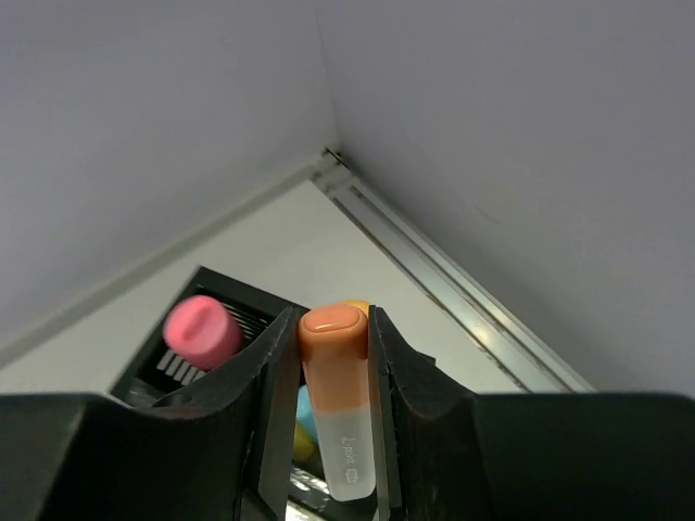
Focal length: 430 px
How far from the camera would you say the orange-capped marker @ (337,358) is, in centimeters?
Roughly 15 cm.
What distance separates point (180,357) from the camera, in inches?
It's roughly 12 in from the lens.
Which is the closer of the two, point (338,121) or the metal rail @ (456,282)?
The metal rail @ (456,282) is nearer the lens.
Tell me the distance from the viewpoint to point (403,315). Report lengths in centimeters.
43 cm from the camera.
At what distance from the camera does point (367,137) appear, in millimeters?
I'd estimate 501 mm.
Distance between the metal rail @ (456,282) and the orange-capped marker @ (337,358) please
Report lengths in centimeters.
About 33 cm, straight-line.
